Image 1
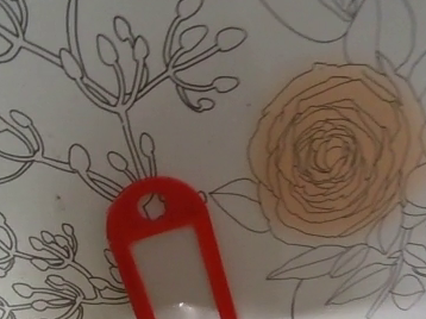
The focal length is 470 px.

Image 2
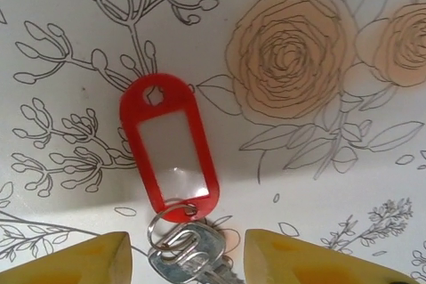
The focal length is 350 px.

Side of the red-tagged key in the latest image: left.
